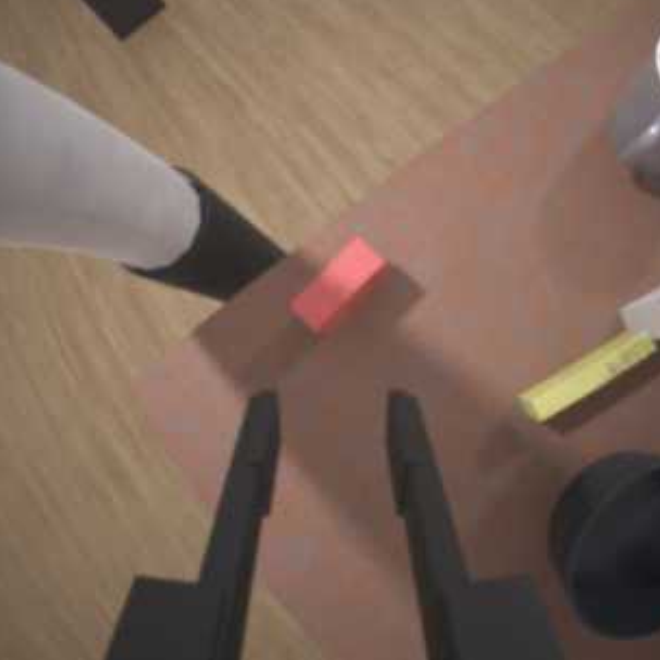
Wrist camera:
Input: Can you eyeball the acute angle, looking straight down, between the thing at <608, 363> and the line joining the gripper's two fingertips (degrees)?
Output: 26
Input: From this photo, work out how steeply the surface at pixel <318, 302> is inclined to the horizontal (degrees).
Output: 0
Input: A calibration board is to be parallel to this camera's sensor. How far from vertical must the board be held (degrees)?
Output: 80
